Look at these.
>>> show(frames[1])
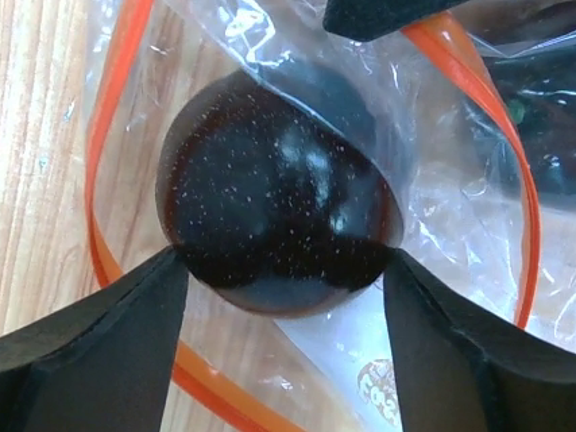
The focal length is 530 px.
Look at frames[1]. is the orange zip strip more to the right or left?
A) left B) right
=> A) left
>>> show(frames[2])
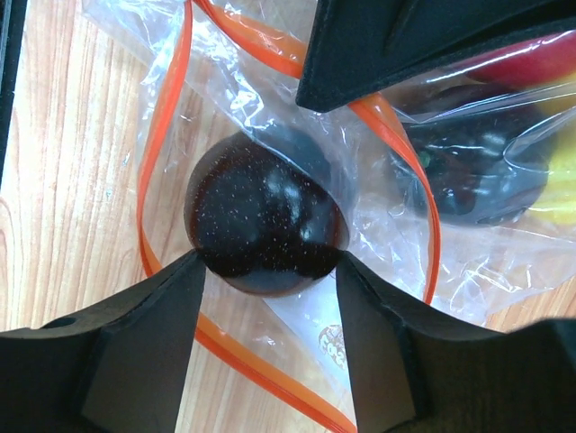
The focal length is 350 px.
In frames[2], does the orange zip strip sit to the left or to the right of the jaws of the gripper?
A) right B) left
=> B) left
